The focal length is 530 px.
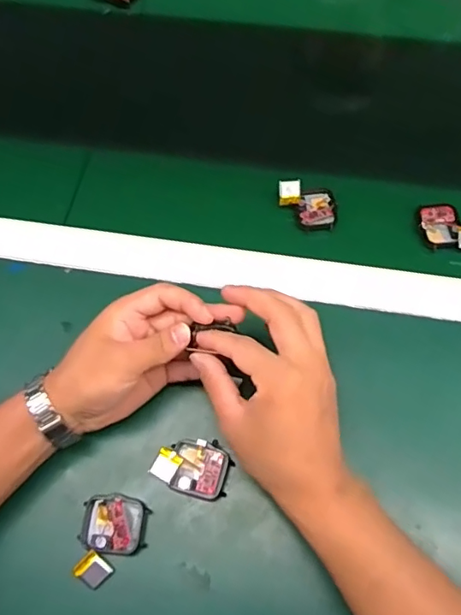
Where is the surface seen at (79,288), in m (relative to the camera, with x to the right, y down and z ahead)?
(-0.133, -0.017, 0.470)

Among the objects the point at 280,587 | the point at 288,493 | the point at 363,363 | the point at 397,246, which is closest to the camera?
the point at 288,493

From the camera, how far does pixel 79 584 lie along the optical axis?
381 millimetres

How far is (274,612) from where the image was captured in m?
0.362

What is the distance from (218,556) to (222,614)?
36 mm

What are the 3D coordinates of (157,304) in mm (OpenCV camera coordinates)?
(-52, -2, 381)

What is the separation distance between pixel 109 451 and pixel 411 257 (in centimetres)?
30.6

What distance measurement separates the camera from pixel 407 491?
0.392m

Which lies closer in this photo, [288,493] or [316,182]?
[288,493]

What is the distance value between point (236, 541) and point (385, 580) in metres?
0.111

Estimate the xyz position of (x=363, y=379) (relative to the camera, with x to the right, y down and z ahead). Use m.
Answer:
(0.107, 0.058, 0.426)

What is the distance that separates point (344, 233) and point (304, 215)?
0.129 ft

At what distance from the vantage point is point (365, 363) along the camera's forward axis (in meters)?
0.430

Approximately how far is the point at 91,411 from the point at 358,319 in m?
0.222

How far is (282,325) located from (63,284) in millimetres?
220

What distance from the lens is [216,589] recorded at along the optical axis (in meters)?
0.373

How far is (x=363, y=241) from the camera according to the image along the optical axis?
0.480 m

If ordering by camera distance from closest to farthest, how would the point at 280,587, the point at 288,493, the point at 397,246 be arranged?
the point at 288,493
the point at 280,587
the point at 397,246

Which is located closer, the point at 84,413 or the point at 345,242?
the point at 84,413

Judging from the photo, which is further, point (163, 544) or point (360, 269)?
point (360, 269)

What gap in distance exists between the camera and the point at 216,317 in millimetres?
372

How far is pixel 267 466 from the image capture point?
33.0cm

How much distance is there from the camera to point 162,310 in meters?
0.392
